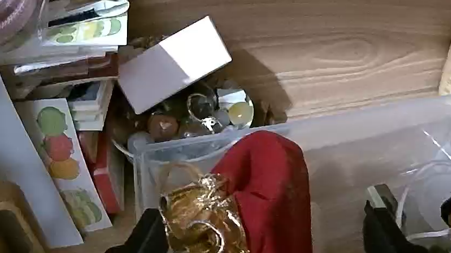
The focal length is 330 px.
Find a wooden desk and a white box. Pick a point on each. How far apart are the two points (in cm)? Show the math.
Wooden desk: at (322, 5), depth: about 28.6 cm
White box: at (176, 62), depth: about 20.0 cm
Gap across the image: about 12.8 cm
Depth gap = 28.6 - 20.0 = 8.6 cm
Straight-line distance = sqrt(gap across the image^2 + depth gap^2) = sqrt(12.8^2 + 8.6^2) = 15.4 cm
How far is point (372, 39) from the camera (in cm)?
32.5
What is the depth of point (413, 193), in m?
0.25
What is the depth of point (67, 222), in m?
0.18
